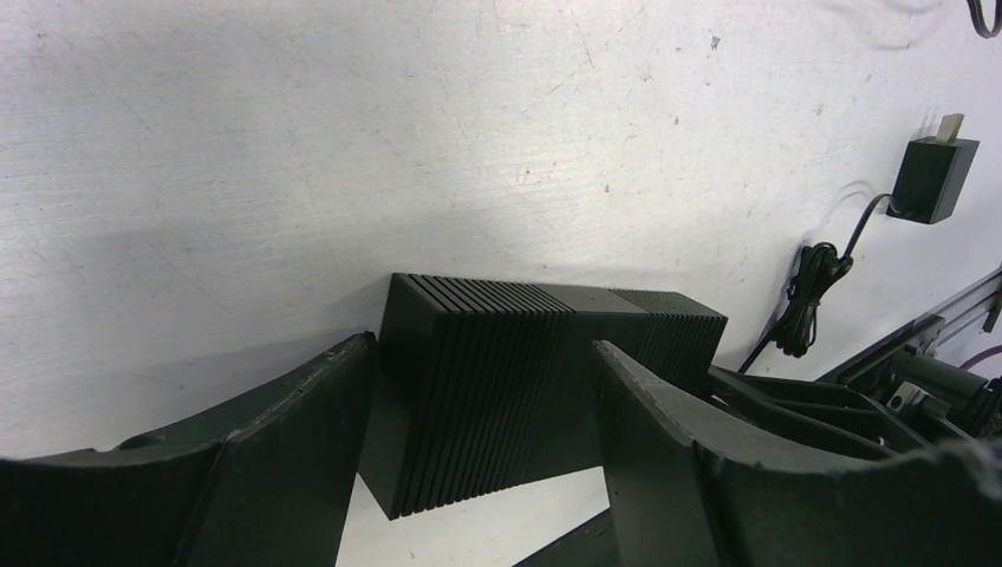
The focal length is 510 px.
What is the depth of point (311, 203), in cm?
12.8
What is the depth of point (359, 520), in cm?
17.4
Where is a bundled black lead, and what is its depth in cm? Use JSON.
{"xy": [806, 301], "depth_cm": 28.0}
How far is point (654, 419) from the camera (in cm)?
8.7
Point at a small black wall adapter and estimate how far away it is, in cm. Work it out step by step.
Position in the image: (934, 180)
Opposite edges: (913, 221), (955, 114)
Span in the image = √((955 − 913)² + (221 − 114)²) = 115 px
True span ≈ 7.5 cm
Depth = focal length × true span ÷ span in the image = 510 × 7.5 ÷ 115 = 33.3 cm
